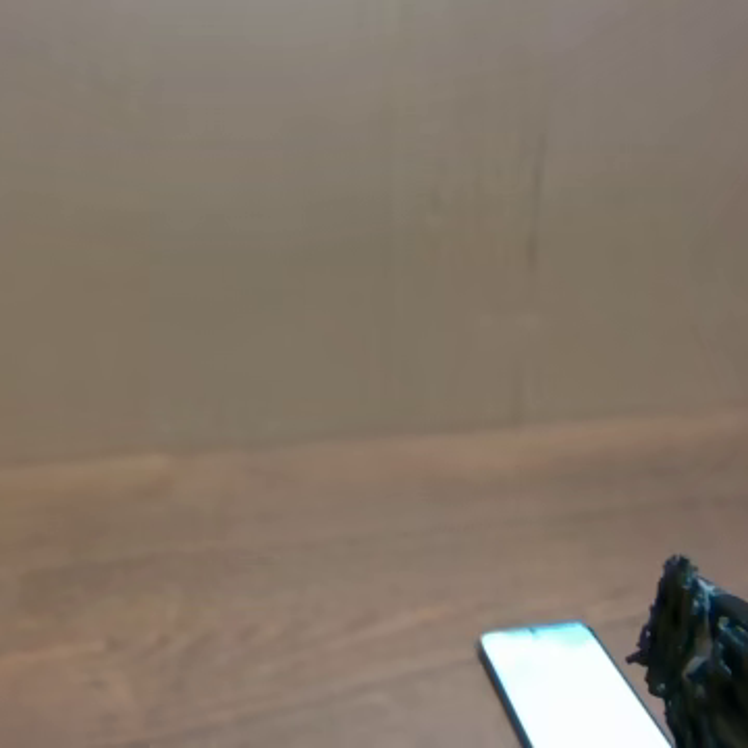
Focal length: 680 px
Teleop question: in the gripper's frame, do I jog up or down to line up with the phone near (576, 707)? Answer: Move the gripper down.
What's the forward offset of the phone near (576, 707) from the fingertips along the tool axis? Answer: Looks like 0.192 meters.
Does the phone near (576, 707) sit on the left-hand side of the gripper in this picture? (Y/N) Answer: N
